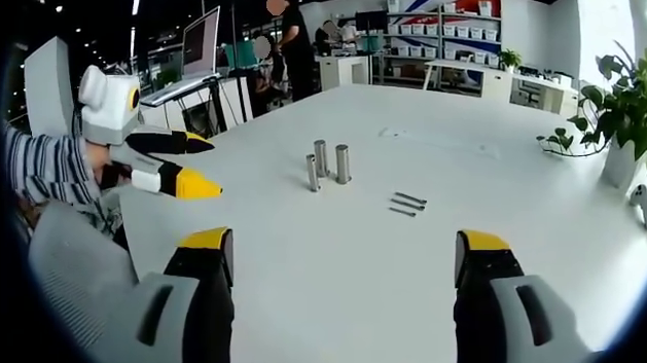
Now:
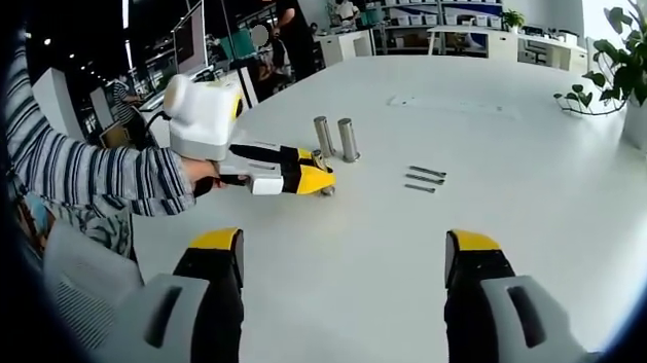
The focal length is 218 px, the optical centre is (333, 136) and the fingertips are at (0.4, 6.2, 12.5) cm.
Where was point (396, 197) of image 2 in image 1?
[381, 219]
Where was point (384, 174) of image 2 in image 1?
[371, 197]
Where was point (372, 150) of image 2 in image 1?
[363, 174]
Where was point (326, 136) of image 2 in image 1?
[323, 158]
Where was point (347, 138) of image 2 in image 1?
[342, 162]
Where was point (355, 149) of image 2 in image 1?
[348, 173]
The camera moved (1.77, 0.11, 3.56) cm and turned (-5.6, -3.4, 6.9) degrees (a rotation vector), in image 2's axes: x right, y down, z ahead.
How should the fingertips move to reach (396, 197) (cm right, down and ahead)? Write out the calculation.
Match in image 1: (381, 219)
Lens distortion: small
With the camera's turn undone = (381, 219) rotated by (5.6, 3.4, -6.9) degrees = (401, 190)
Shift in y = 190 − 197 = -7 px, too small to triangulate
Estimated depth ≈ 24.7 cm
Right of the camera ≈ 7.5 cm
Down from the camera ≈ 7.3 cm
From the fingertips = (right, down, depth) − fingertips = (7.5, 7.3, 24.7) − (0.4, 6.2, 12.5) = (7.1, 1.1, 12.2) cm
Would the fingertips close on that exact spot? no
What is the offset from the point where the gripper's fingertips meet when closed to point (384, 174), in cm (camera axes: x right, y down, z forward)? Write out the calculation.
Match in image 1: (371, 197)
Lens distortion: small
With the camera's turn undone = (371, 197) rotated by (5.6, 3.4, -6.9) degrees = (389, 170)
Shift in x = 389 − 384 = 5 px, too small to triangulate
Estimated depth ≈ 28.9 cm
Right of the camera ≈ 6.9 cm
Down from the camera ≈ 5.1 cm
From the fingertips = (right, down, depth) − fingertips = (6.9, 5.1, 28.9) − (0.4, 6.2, 12.5) = (6.5, -1.1, 16.4) cm
Would the fingertips close on that exact spot? no
